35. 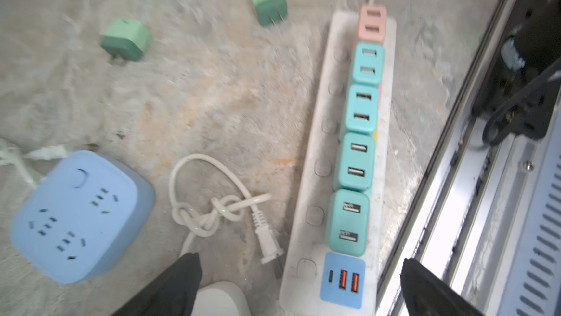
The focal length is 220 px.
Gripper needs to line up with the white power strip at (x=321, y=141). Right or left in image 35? right
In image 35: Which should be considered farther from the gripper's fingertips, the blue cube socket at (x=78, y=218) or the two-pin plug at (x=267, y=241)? blue cube socket
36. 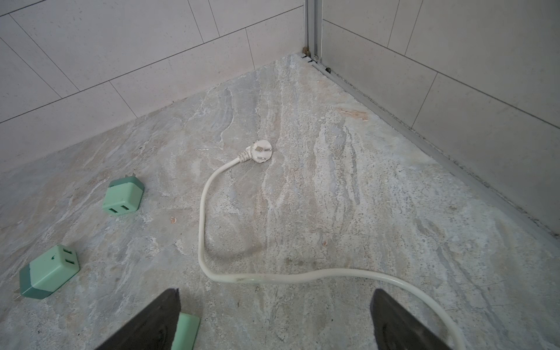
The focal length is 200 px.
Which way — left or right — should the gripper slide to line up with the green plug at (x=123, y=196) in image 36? left
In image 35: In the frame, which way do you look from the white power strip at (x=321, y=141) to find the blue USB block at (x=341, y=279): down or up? down
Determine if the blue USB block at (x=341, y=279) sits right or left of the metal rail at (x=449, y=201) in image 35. left
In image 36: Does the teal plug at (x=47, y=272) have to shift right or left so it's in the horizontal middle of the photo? right
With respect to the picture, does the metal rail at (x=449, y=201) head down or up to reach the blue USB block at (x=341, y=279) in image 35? down
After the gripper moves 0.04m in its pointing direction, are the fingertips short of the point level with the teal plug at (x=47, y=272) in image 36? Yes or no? Yes.
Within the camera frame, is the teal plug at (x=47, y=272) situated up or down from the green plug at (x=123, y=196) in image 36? down
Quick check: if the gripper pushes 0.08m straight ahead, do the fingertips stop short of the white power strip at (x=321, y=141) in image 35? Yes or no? Yes.
